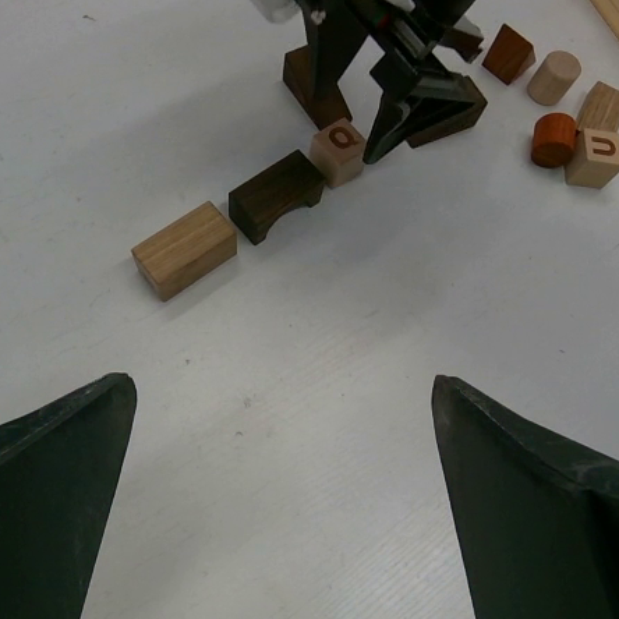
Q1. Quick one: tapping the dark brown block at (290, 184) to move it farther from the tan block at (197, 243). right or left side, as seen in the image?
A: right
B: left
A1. B

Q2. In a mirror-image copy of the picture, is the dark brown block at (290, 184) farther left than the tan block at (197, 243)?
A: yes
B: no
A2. A

